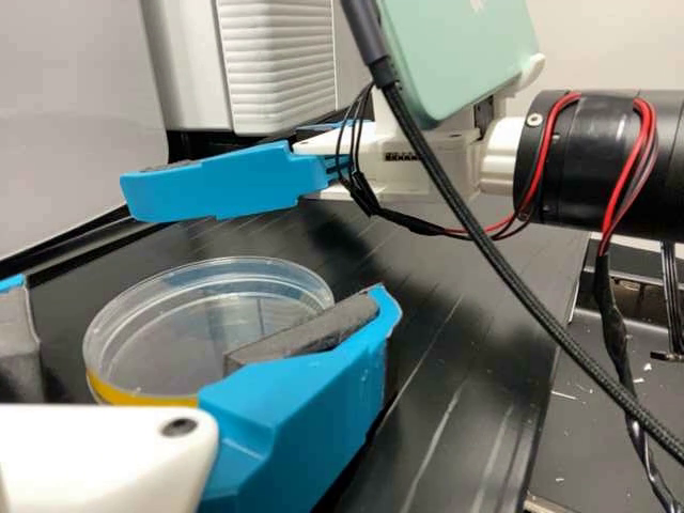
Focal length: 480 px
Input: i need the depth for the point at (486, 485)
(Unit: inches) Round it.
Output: Approximately 5 inches.
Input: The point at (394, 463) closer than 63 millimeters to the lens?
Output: No.
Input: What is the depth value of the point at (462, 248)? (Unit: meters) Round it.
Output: The camera is 0.27 meters from the point at (462, 248).
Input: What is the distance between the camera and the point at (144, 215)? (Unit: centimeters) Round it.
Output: 24 centimeters from the camera.
